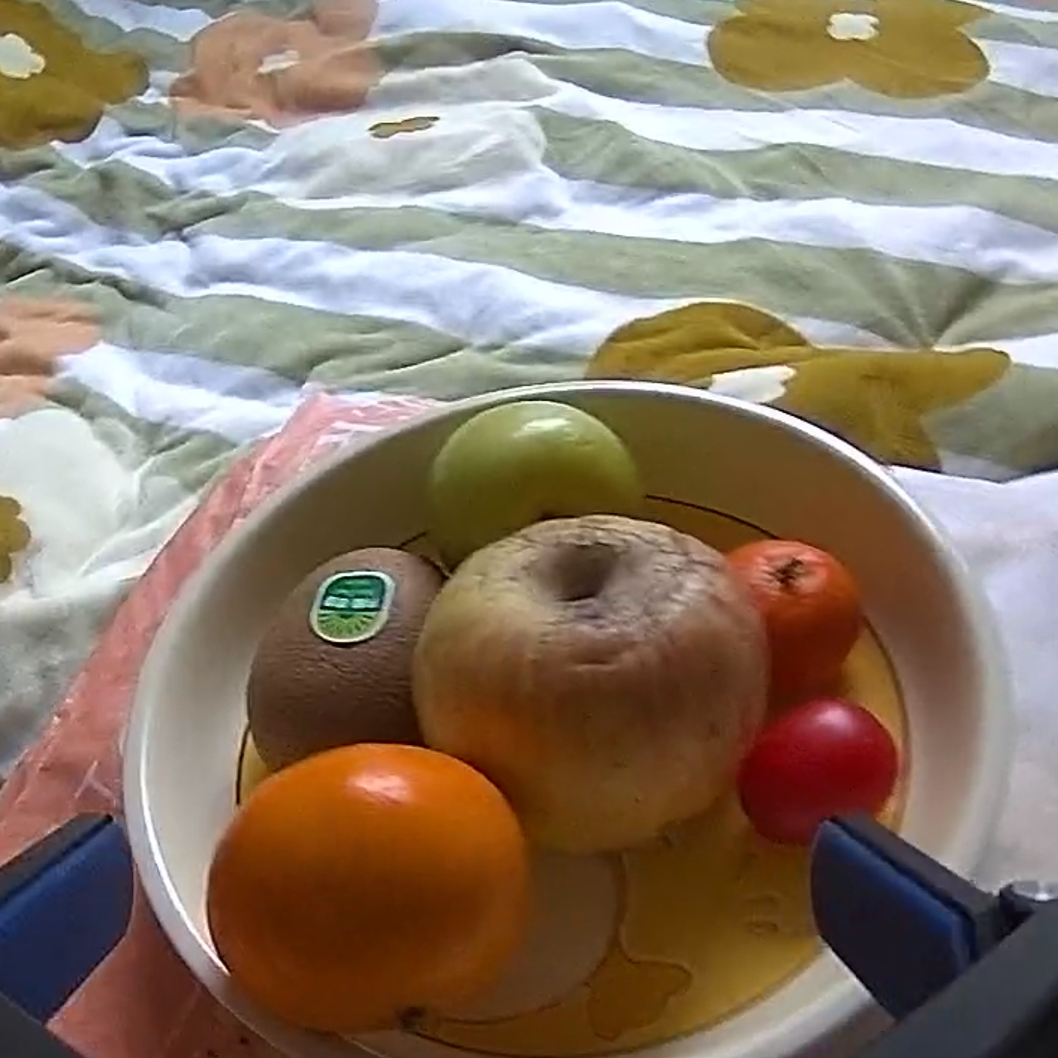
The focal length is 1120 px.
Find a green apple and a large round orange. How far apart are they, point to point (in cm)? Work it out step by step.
Green apple: pixel (520, 463), depth ~ 26.6 cm
Large round orange: pixel (370, 882), depth ~ 18.1 cm
Gap in the image plane ~ 8.3 cm
Depth gap = 26.6 - 18.1 = 8.5 cm
Straight-line distance = sqrt(gap in the image plane**2 + depth gap**2) = sqrt(8.3**2 + 8.5**2) = 11.9 cm
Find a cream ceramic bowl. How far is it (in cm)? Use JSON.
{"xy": [751, 463], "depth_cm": 29.3}
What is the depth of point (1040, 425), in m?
0.56
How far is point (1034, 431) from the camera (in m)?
0.55
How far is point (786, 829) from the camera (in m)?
0.23
